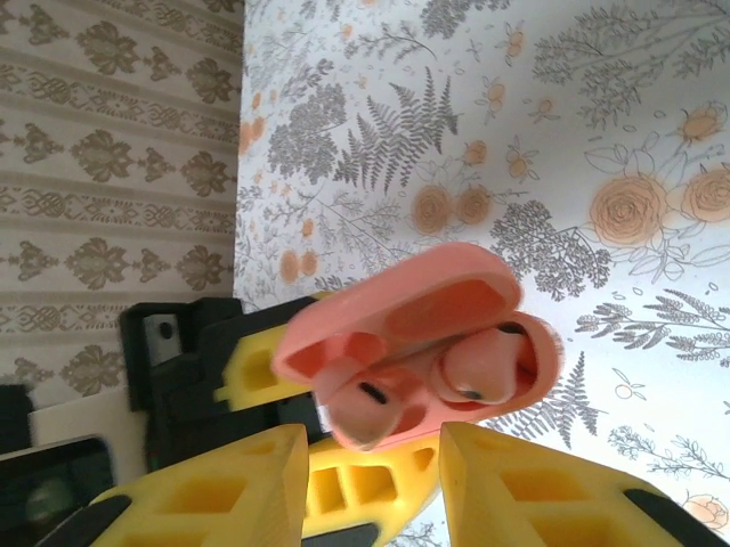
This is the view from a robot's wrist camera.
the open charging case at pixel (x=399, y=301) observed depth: 8.7cm
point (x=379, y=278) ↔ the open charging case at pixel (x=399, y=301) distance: 0.9cm
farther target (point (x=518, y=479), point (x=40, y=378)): point (x=40, y=378)
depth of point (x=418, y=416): 10.4cm
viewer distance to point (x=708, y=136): 22.7cm
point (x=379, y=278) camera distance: 9.4cm
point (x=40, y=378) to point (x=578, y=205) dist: 62.2cm
